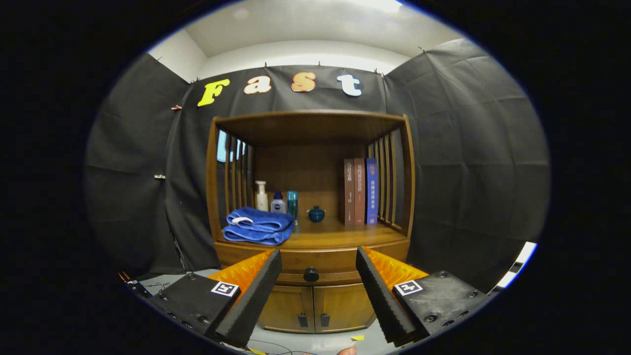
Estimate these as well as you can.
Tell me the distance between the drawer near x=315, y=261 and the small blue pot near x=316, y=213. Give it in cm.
around 25.7 cm
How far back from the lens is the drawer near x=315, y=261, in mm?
around 357 mm
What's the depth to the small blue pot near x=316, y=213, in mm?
around 597 mm
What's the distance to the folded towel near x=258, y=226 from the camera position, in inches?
around 15.5 in
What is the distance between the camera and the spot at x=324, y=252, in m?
around 0.358 m
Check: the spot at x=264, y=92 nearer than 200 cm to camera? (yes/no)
yes
